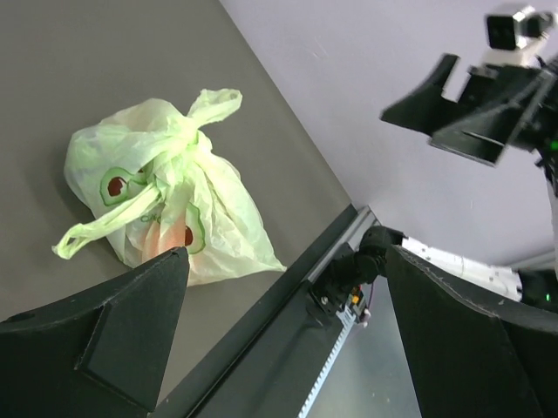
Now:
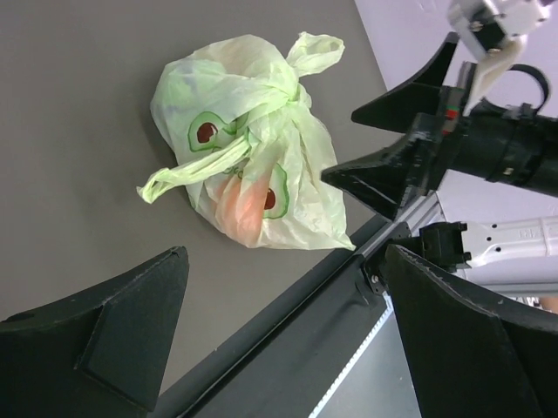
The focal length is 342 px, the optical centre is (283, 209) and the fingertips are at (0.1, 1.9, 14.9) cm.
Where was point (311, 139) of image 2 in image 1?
[216, 175]
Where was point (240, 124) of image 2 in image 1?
[147, 173]
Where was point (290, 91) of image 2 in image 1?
[189, 137]
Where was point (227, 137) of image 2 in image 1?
[138, 187]
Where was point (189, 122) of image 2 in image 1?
[99, 180]
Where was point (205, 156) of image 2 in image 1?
[117, 206]
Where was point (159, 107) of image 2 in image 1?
[71, 172]
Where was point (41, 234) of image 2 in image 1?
out of view
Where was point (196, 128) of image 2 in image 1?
[106, 184]
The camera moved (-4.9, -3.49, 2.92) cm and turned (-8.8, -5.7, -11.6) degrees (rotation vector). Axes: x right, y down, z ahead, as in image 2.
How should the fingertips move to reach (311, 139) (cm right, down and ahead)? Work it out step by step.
In image 1: (216, 175)
Lens distortion: small
With the camera's turn undone = (216, 175) rotated by (8.8, 5.7, 11.6) degrees = (263, 112)
Shift in x = 263 - 311 = -48 px
Pixels from centre = 263 - 283 = -20 px
Depth = (focal length * move right - pixels from centre * move ahead) / shift = (342 * (-4.9) - (-20) * 2.92) / (-48) = (-1675.8 - (-58.4)) / (-48) = -1617.4 / (-48) = 33.7 cm
Right of the camera = (x - centre x) * depth / focal length = (311 - 283) * 33.7 / 342 = 2.8 cm
Down from the camera = (y - centre y) * depth / focal length = (139 - 209) * 33.7 / 342 = -6.9 cm
Offset = (right, down, depth) - fingertips = (2.8, -6.9, 33.7) - (0.1, 1.9, 14.9) = (2.7, -8.8, 18.8) cm
Between the fingers? no
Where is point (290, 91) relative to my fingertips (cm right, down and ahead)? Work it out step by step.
In image 1: (189, 137)
Lens distortion: small
With the camera's turn undone = (189, 137) rotated by (8.8, 5.7, 11.6) degrees = (243, 67)
Shift in x = 243 - 290 = -47 px
Pixels from centre = 243 - 283 = -40 px
Depth = (focal length * move right - pixels from centre * move ahead) / shift = (342 * (-4.9) - (-40) * 2.92) / (-47) = (-1675.8 - (-116.8)) / (-47) = -1559 / (-47) = 33.2 cm
Right of the camera = (x - centre x) * depth / focal length = (290 - 283) * 33.2 / 342 = 0.7 cm
Down from the camera = (y - centre y) * depth / focal length = (91 - 209) * 33.2 / 342 = -11.5 cm
Offset = (right, down, depth) - fingertips = (0.7, -11.5, 33.2) - (0.1, 1.9, 14.9) = (0.6, -13.4, 18.3) cm
Between the fingers? no
